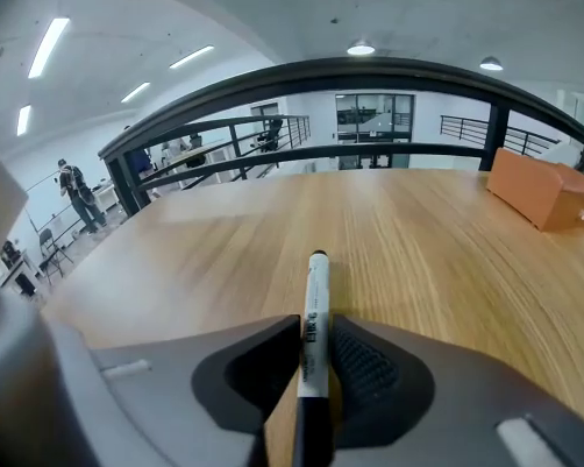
| the spot at column 166, row 238 vs the spot at column 310, row 273 depth delta | 12.3 cm |
| more remote of the spot at column 419, row 110 and the marker at column 315, row 325 | the spot at column 419, row 110 |
| estimated 3D distance, the marker at column 315, row 325 to the spot at column 301, row 324 | 0.9 cm |
| 3D dist the spot at column 419, row 110 to the spot at column 166, row 238 | 784.2 cm |
| closer one (the spot at column 207, row 353, the spot at column 301, row 324) | the spot at column 207, row 353 |
| the spot at column 468, row 289 range from camera | 9.4 cm |
| distance from the spot at column 399, row 295 to the spot at column 207, row 353 | 12.6 cm |
